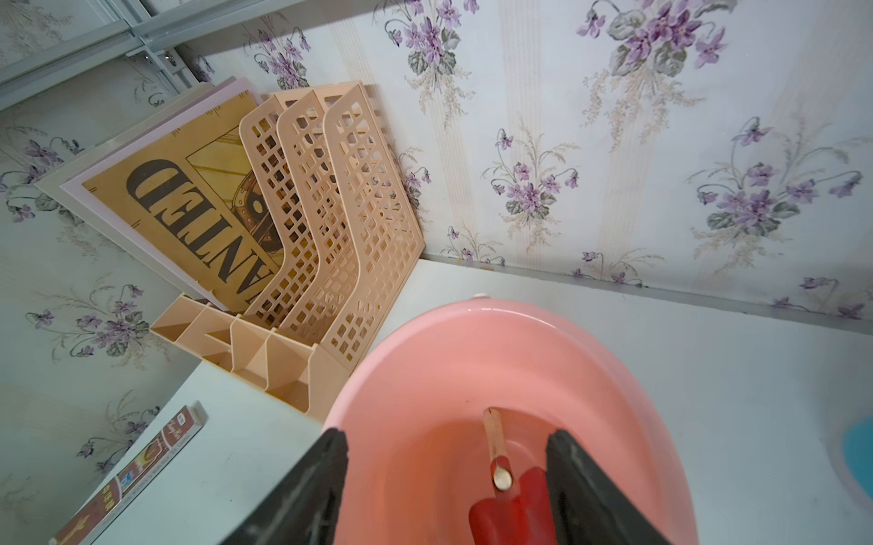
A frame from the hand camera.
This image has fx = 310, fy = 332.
Along the tool's pointing axis, how far past the tip is the pink bucket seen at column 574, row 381? [metres] Roughly is fine. 0.11 m.
The pink bucket right of the gripper? Yep.
